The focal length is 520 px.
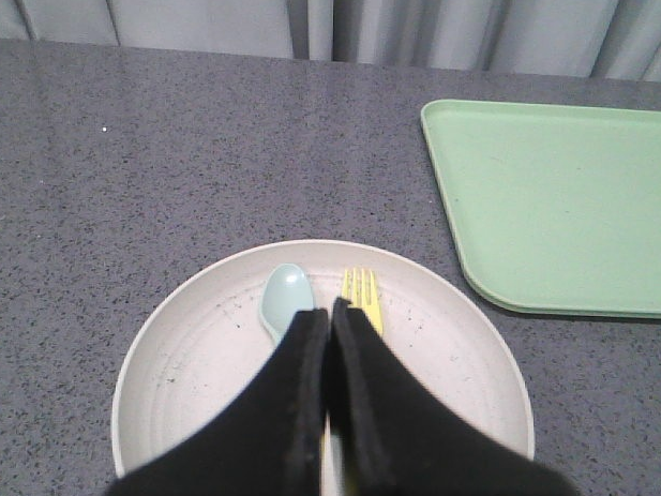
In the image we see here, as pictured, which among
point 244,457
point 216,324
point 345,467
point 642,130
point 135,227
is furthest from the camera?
point 642,130

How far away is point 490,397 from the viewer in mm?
284

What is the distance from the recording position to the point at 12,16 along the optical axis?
1.819 feet

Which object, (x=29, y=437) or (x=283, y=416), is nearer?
(x=283, y=416)

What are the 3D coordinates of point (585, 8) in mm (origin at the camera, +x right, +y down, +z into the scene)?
(275, -259, 560)

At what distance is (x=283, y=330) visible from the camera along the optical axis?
0.302 meters

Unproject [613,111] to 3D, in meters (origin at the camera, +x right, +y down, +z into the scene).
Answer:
(0.281, -0.135, 0.521)

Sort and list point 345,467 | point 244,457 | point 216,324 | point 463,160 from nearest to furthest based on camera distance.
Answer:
1. point 244,457
2. point 345,467
3. point 216,324
4. point 463,160

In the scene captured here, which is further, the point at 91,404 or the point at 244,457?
the point at 91,404

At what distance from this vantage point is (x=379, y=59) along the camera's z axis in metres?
0.598

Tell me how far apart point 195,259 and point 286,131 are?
0.175 m

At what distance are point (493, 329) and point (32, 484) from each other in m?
0.238

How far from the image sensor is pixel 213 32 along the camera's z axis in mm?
570

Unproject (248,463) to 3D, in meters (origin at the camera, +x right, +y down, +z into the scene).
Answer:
(-0.010, 0.025, 0.064)

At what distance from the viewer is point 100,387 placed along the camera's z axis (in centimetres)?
28.3

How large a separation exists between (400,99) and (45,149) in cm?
33.1

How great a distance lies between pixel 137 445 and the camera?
247 mm

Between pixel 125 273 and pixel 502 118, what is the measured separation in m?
0.379

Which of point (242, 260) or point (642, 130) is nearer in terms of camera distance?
point (242, 260)

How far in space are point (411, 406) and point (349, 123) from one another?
0.438 meters

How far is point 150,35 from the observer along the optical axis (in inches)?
22.58

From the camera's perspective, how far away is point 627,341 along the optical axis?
328mm

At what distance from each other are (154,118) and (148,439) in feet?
1.026
